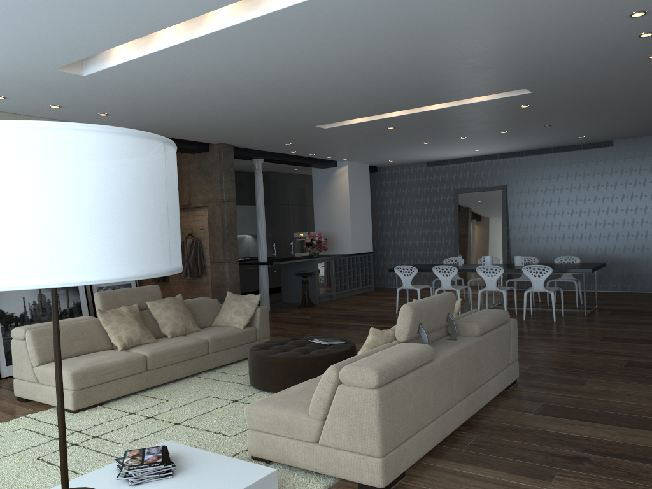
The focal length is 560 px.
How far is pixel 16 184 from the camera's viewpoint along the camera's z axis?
4.02 ft

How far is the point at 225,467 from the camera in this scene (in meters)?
3.11

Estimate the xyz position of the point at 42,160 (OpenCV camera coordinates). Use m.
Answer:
(-0.62, -0.19, 1.24)

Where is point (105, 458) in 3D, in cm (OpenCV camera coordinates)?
(-146, 142, 375)

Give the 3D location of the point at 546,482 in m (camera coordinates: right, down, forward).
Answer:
(1.23, 1.33, 3.15)

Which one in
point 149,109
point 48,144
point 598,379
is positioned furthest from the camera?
point 149,109

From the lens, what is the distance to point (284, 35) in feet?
14.5

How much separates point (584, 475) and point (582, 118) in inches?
264

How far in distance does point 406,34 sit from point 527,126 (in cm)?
525

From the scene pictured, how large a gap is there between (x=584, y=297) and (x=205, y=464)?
704 cm

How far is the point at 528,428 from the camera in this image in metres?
3.98

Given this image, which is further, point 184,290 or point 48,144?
point 184,290

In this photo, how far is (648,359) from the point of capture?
577 cm

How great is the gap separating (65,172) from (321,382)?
7.47ft

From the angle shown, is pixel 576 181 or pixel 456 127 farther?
pixel 576 181

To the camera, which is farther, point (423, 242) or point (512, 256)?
point (423, 242)

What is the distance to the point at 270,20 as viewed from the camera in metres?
4.08

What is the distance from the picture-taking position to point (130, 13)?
3827 mm

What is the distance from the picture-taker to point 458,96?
6744 millimetres

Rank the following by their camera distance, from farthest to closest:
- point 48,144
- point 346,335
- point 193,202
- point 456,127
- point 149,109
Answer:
point 193,202 > point 456,127 > point 346,335 > point 149,109 > point 48,144

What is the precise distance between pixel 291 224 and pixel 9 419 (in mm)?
10049

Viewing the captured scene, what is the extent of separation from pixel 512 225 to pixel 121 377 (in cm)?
944

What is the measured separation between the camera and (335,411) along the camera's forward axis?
3199 mm
